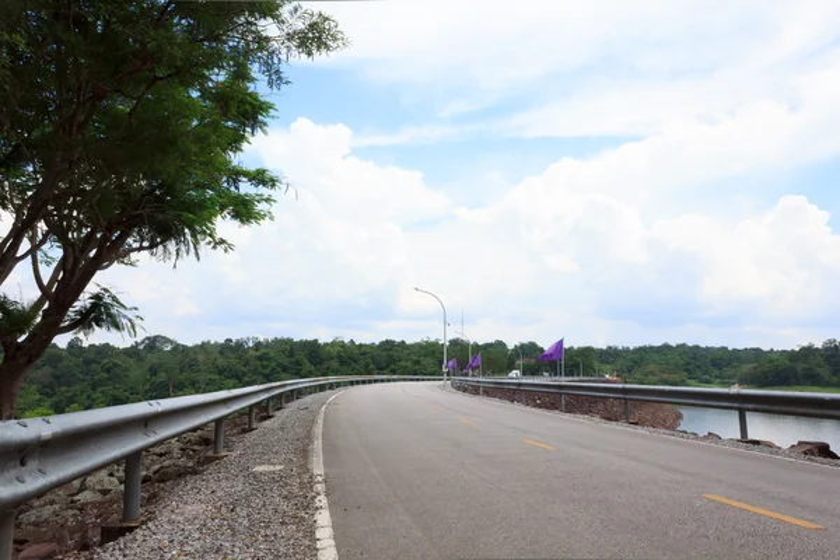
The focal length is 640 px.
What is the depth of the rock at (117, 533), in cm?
567.4
